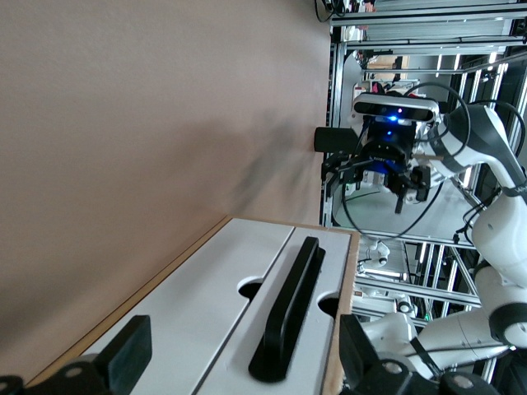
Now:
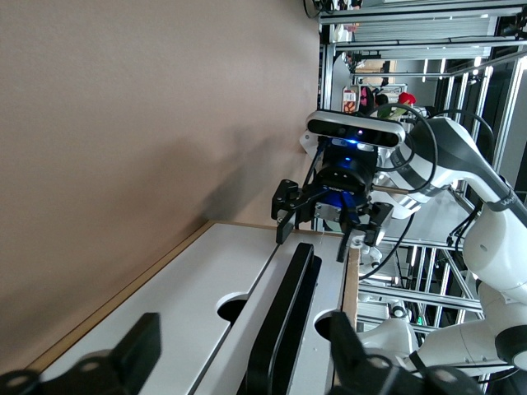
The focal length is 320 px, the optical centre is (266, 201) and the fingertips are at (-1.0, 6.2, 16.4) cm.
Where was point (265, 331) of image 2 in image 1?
[277, 306]
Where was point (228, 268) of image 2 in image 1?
[246, 256]
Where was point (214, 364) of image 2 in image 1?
[238, 328]
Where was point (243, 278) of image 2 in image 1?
[259, 264]
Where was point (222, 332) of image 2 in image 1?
[243, 306]
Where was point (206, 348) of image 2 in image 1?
[231, 316]
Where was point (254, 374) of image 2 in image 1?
[270, 334]
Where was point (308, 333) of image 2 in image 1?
[312, 309]
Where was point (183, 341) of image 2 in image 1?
[212, 312]
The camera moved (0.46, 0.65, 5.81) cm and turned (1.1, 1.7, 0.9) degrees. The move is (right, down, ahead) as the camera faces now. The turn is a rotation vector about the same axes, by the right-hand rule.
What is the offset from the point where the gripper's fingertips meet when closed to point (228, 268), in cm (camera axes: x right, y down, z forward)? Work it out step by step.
Same point in image 1: (246, 256)
Lens distortion: small
Corrected for the turn = (246, 256) rotated by (-1.1, -1.7, -0.9) degrees = (237, 263)
Shift in x = 237 − 228 = 9 px, too small to triangulate
Depth by eye ≈ 33.6 cm
Right of the camera = (x − centre x) × depth / focal length = (228 − 266) × 33.6 / 320 = -4.0 cm
Down from the camera = (y − centre y) × depth / focal length = (268 − 201) × 33.6 / 320 = 7.0 cm
Offset = (right, down, depth) − fingertips = (-4.0, 7.0, 33.6) − (-1.0, 6.2, 16.4) = (-3.0, 0.8, 17.2) cm
Would the fingertips close on that exact spot? no
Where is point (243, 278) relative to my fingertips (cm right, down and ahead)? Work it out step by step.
Same point in image 1: (259, 264)
Lens distortion: small
Corrected for the turn = (259, 264) rotated by (-1.1, -1.7, -0.9) degrees = (250, 271)
Shift in x = 250 − 243 = 7 px, too small to triangulate
Depth by eye ≈ 31.7 cm
Right of the camera = (x − centre x) × depth / focal length = (243 − 266) × 31.7 / 320 = -2.3 cm
Down from the camera = (y − centre y) × depth / focal length = (278 − 201) × 31.7 / 320 = 7.6 cm
Offset = (right, down, depth) − fingertips = (-2.3, 7.6, 31.7) − (-1.0, 6.2, 16.4) = (-1.3, 1.4, 15.3) cm
Would the fingertips close on that exact spot? no
